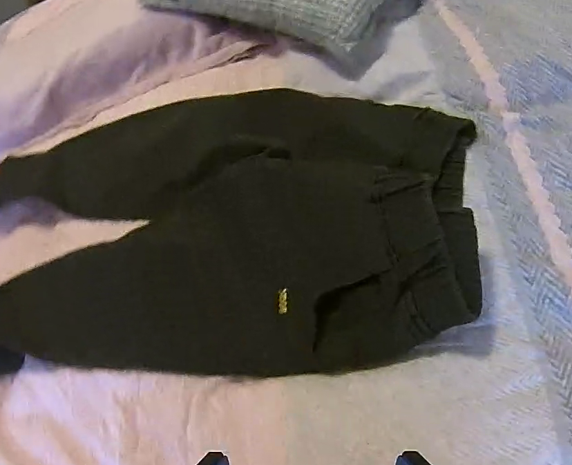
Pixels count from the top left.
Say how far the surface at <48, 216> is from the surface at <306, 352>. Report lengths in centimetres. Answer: 47.5cm
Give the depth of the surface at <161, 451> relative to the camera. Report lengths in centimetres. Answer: 41.4cm
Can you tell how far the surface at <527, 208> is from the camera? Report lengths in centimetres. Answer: 46.1cm
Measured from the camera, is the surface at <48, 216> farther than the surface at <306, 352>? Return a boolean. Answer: True
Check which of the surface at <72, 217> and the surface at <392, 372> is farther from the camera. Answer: The surface at <72, 217>
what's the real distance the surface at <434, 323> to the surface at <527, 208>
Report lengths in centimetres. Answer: 17.1cm
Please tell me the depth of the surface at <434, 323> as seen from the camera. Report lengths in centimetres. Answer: 38.8cm
